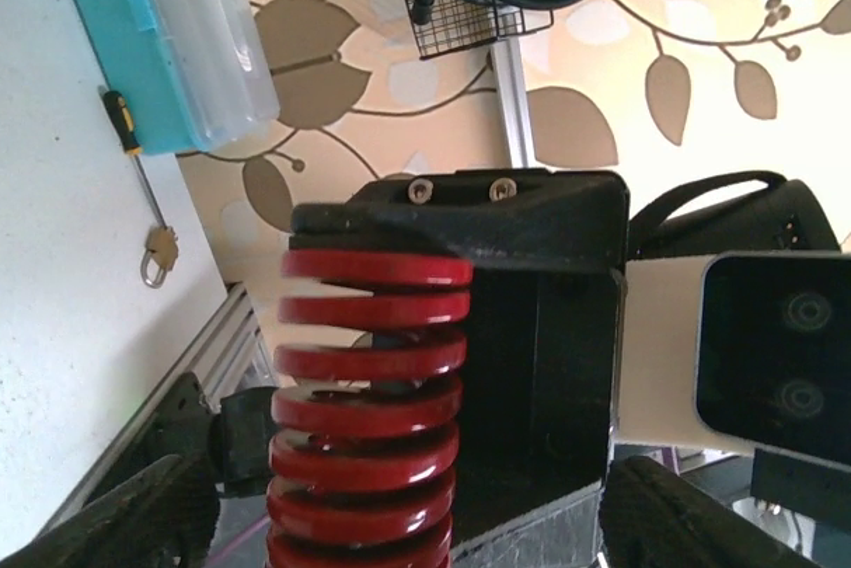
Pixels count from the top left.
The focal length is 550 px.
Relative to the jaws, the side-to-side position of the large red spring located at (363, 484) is 0.3 inches to the left.
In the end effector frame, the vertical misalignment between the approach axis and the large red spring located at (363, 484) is 0.2 inches up.
